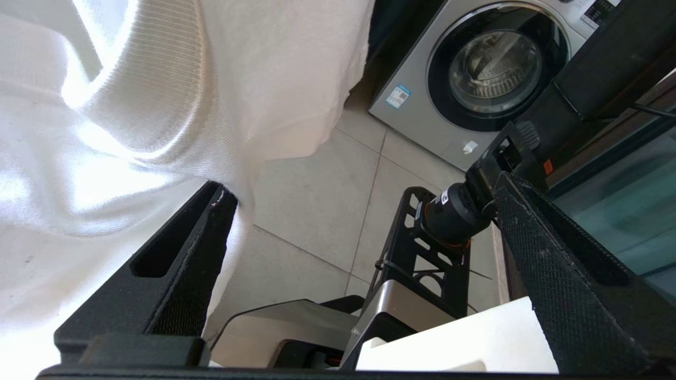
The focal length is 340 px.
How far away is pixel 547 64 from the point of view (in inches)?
48.76

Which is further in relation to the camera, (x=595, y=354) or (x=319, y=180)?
(x=319, y=180)

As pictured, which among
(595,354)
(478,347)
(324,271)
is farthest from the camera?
(324,271)

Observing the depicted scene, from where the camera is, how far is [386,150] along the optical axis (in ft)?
4.84

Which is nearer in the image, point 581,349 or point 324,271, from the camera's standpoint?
point 581,349

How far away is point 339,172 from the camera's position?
1.26 metres

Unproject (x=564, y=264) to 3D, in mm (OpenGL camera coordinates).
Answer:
(53, -17, -80)

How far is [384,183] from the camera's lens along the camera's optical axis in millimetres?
1349

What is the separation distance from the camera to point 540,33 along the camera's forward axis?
1191 mm

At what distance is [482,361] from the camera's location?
0.24 meters

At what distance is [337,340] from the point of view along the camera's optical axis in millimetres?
609

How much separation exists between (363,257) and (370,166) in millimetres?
421

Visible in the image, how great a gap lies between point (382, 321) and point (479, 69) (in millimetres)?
1325

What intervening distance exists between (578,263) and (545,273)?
1.0 cm

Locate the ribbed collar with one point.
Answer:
(148, 89)

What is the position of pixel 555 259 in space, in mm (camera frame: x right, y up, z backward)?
(53, -16, -84)

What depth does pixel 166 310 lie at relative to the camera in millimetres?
70

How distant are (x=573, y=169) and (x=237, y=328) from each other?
4.718ft

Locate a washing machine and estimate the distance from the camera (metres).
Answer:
(475,68), 1.423 metres
